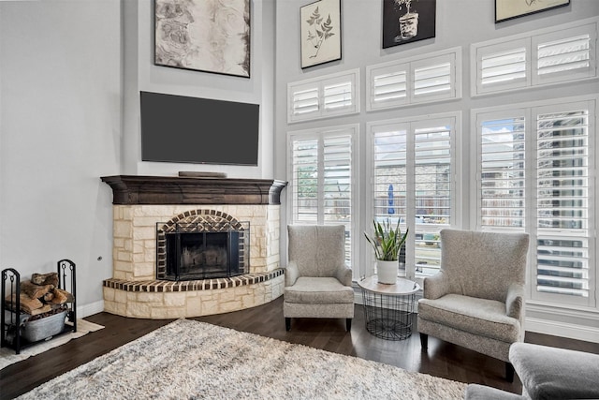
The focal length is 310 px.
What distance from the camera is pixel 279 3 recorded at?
4.54 metres

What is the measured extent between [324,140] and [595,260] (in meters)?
3.08

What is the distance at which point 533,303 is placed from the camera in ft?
10.1

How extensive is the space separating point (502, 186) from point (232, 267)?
10.8 feet

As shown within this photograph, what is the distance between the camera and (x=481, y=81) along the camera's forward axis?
10.8ft

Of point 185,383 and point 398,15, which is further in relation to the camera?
point 398,15

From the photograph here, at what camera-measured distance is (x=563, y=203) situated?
296 centimetres

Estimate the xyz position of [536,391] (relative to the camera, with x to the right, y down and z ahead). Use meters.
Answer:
(0.84, 0.68, 1.09)

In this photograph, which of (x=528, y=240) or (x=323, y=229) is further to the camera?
(x=323, y=229)

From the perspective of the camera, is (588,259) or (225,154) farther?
(225,154)

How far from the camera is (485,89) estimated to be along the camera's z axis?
3.28 metres

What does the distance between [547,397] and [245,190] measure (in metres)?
3.44

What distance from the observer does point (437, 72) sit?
3533 mm

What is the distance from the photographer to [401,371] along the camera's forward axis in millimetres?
2377

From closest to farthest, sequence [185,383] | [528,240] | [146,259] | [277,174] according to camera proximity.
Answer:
1. [185,383]
2. [528,240]
3. [146,259]
4. [277,174]

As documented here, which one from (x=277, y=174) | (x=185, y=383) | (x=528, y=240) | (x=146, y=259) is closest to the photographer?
(x=185, y=383)

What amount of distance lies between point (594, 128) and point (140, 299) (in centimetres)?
494

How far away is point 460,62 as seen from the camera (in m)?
3.39

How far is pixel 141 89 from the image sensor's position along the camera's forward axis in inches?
147

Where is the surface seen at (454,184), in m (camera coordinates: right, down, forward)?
(1.73, -0.18, 3.41)

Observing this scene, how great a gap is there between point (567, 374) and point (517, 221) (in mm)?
2420

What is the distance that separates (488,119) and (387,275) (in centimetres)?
198

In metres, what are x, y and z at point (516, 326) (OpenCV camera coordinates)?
(1.62, 0.94, 2.28)
